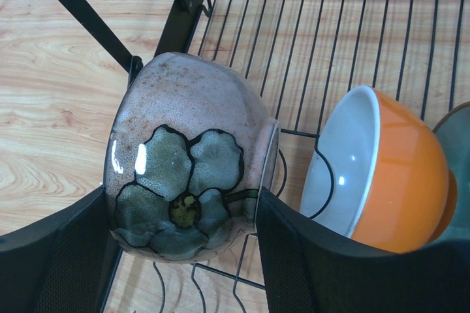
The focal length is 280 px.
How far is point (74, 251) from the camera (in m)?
0.096
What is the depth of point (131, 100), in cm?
12.2
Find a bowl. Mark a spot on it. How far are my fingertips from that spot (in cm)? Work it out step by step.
Where the fingertips would meet: pixel (185, 191), depth ≈ 14.9 cm
Bowl: pixel (380, 149), depth ≈ 12.4 cm
Forward = object depth - fingertip depth = 12.4 - 14.9 = -2.5 cm
Right of the fingertips ≈ 8.8 cm
Down from the fingertips ≈ -2.2 cm
Total distance = √(forward² + right² + down²) = √((-2.5)² + 8.8² + (-2.2)²) = 9.4 cm
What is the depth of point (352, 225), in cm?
12.7
